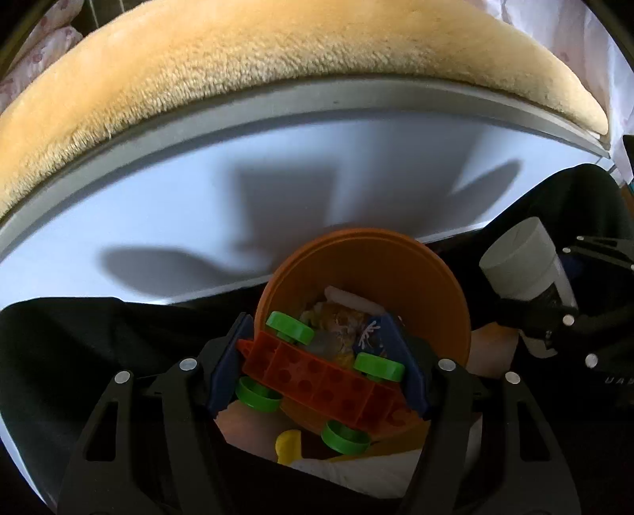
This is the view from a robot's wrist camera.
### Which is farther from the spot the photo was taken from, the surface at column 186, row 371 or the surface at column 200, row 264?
the surface at column 200, row 264

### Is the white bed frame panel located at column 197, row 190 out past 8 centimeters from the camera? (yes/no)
yes

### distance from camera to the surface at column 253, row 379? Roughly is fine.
9 centimeters

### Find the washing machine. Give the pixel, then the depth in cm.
This image doesn't seem to have a washing machine in it.

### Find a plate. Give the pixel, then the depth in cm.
I can't see the plate here.

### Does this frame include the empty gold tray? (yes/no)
no

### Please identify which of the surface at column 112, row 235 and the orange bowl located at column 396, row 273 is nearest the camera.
the surface at column 112, row 235

